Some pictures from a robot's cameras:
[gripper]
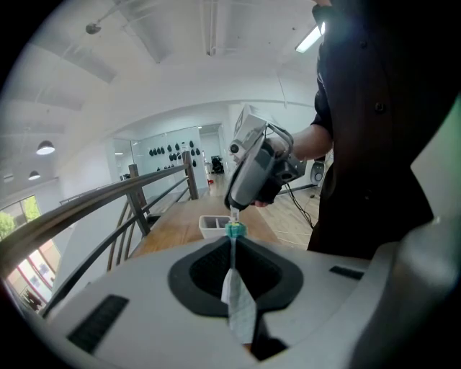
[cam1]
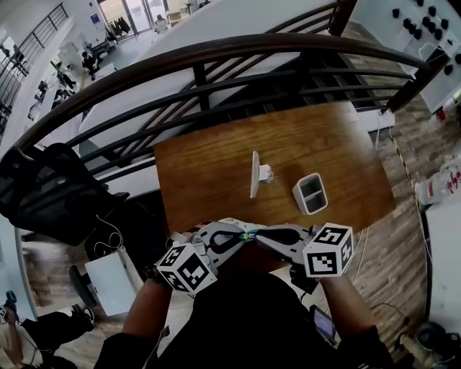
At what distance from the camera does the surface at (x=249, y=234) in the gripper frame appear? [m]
0.42

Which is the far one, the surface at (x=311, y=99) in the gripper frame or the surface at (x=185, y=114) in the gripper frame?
surface at (x=185, y=114) in the gripper frame

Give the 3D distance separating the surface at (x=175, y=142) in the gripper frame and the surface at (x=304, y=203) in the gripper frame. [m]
4.49

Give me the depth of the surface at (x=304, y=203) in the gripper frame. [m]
2.11

